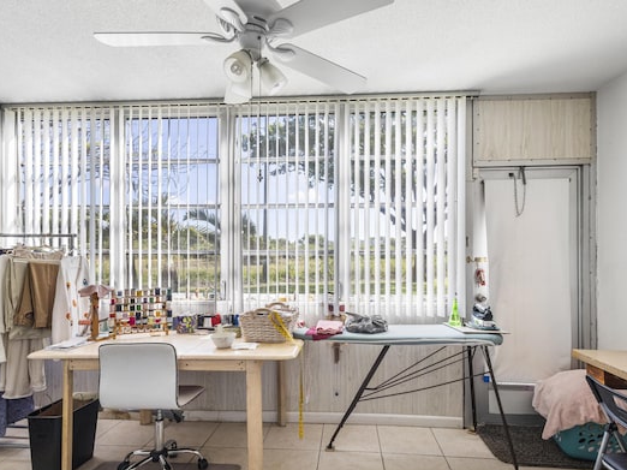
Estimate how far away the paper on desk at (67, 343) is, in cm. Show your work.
Edges: (50, 349), (87, 337)
True span ≈ 26.5 cm
Span in the image = sqrt((87 - 50)^2 + (349 - 337)^2) = 39 px
Focal length ≈ 380 px
Depth = focal length * true span / span in the image = 380 * 26.5 / 39 = 258.2 cm
